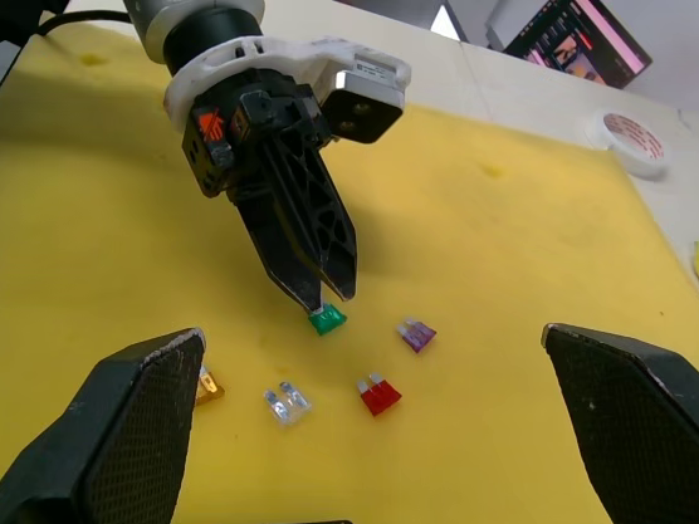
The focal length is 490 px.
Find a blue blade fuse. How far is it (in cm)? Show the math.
Pixel: (414, 332)
Edge pixels: (405, 321), (427, 344)
Size in pixels = √((427 − 405)² + (344 − 321)²) = 32 px
Actual size ≈ 1.8 cm
Depth = focal length × actual size ÷ size in pixels = 490 × 1.8 ÷ 32 = 27.6 cm
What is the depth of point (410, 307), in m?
0.298
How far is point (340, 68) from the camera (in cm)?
22.5
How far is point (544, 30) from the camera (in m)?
1.027
